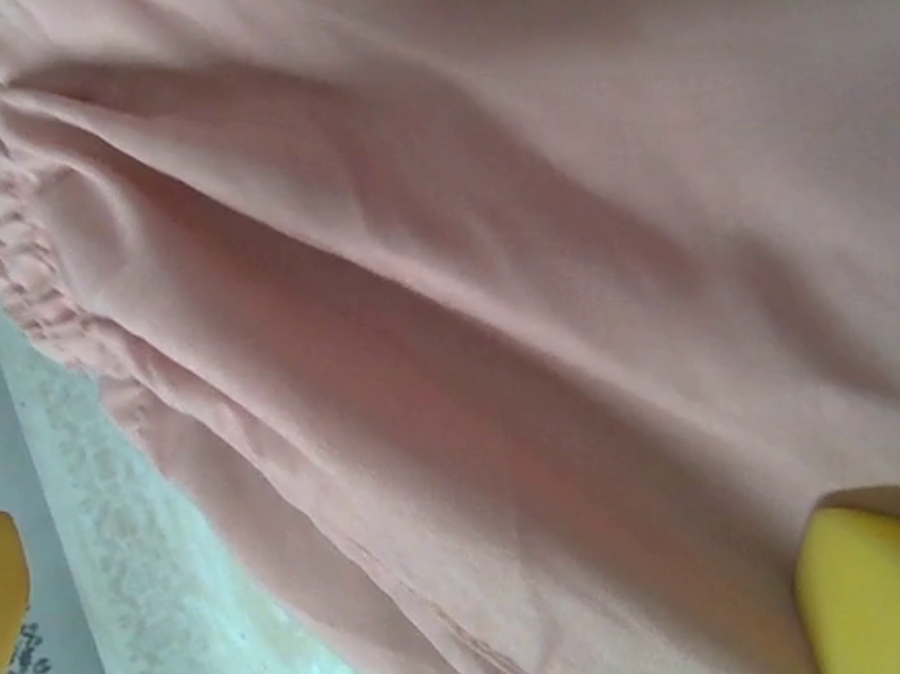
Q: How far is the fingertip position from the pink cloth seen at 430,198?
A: From the end effector fingertips to the pink cloth seen at 430,198 it is 49 millimeters.
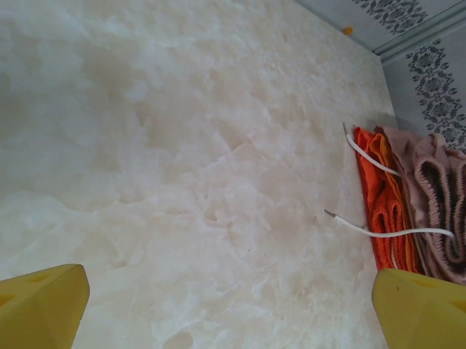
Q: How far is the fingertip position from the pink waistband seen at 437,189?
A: From the end effector fingertips to the pink waistband seen at 437,189 it is 410 millimeters.
